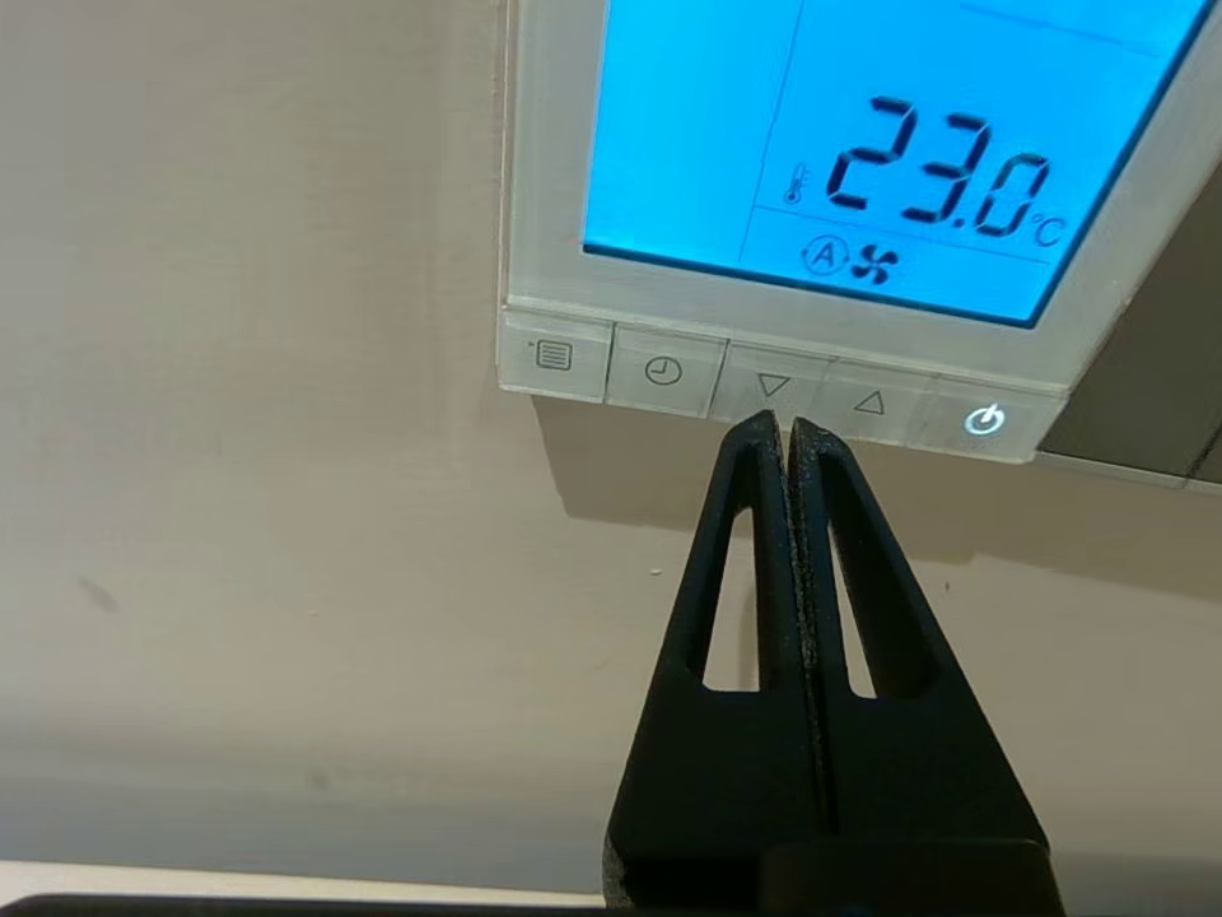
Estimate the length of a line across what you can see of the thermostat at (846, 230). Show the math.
True span ≈ 8.6 cm
Edges: (508, 230), (1172, 230)
Span in the image = 1172 - 508 = 664 px
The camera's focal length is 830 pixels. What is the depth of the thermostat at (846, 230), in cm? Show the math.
Distance = focal length × true span / span in the image = 830 × 8.6 / 664 = 10.8 cm
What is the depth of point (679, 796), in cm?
7.2
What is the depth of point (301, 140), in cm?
11.6
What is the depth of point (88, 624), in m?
0.19
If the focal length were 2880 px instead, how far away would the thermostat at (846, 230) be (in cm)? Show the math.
Distance = focal length × true span / span in the image = 2880 × 8.6 / 664 = 37.3 cm
